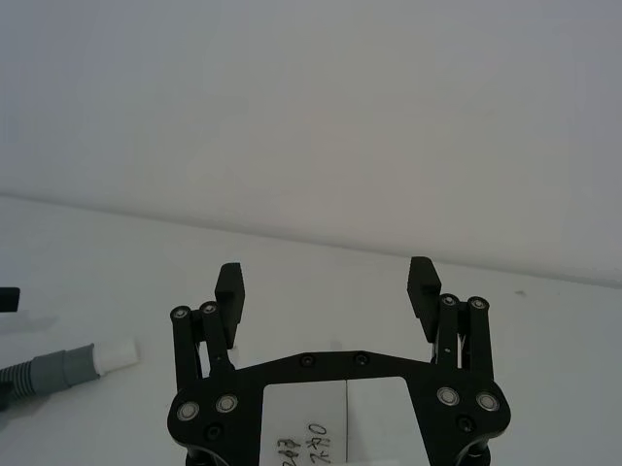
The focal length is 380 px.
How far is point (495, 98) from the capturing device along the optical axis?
333 millimetres

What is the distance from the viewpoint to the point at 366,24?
320 mm

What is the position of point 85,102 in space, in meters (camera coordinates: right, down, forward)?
(-0.247, -0.142, 0.409)

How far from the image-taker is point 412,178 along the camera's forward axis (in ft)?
1.265

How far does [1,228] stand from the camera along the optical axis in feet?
1.378

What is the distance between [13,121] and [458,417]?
541 millimetres

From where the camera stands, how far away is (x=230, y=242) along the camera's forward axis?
0.433 meters

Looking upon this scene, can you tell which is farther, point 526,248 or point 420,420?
point 526,248

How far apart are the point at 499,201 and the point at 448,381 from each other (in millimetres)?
309

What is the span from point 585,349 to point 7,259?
0.545 metres

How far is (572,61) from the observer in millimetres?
310

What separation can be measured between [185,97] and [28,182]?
0.254 meters

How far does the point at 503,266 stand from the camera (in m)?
0.413

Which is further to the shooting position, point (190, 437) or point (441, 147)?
point (441, 147)

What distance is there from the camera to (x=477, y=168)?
0.366 meters

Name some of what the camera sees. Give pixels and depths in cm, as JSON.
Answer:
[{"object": "white-tipped cuff", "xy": [116, 353], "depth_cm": 27.2}]

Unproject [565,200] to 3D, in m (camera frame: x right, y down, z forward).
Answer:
(0.242, -0.031, 0.363)

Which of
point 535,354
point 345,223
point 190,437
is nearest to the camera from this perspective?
point 190,437
